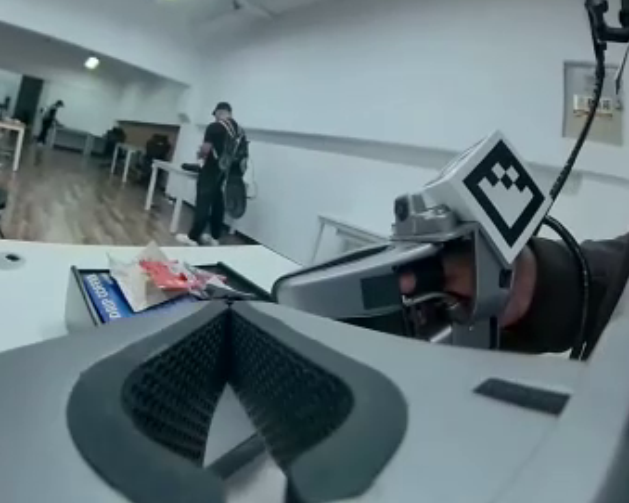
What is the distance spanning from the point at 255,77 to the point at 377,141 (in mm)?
1949

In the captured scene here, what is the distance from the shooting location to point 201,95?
12.386 ft

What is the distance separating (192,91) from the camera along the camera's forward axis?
12.808ft

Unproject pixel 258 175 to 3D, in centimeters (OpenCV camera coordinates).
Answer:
(-65.9, -91.9, 333.3)

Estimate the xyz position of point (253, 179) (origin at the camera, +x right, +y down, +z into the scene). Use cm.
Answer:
(-74.1, -88.7, 338.3)

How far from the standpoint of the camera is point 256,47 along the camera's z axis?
3036 millimetres

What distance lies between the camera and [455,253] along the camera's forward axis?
18.5 cm

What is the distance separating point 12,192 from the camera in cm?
190.1

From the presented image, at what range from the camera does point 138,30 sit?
2658 mm

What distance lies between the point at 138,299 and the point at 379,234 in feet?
6.032

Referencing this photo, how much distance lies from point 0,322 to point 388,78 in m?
2.829

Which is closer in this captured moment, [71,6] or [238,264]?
[238,264]

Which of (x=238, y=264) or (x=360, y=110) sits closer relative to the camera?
(x=238, y=264)

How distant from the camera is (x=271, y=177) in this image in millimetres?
3225

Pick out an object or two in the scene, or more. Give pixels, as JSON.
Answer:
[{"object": "dark sleeve", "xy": [602, 288]}]

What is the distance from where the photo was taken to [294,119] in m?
2.884

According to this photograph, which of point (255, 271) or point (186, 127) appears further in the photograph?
point (186, 127)

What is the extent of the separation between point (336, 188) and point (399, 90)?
3.556ft
